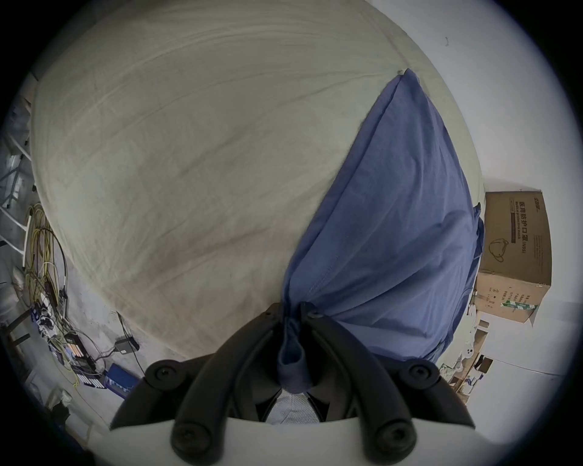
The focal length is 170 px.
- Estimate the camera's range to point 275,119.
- 10.4 centimeters
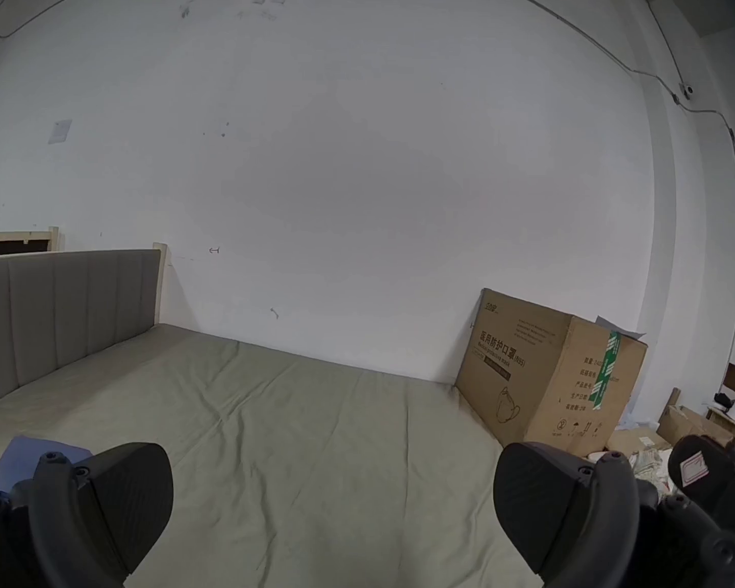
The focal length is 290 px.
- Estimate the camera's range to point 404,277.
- 128.7 centimeters
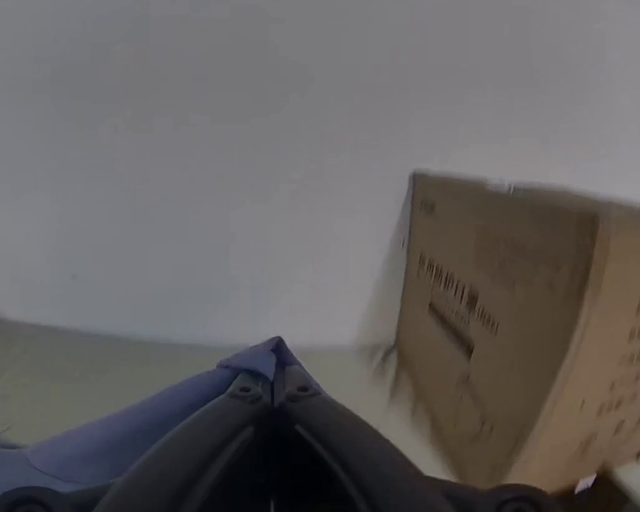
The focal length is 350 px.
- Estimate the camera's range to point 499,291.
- 49.5 centimeters
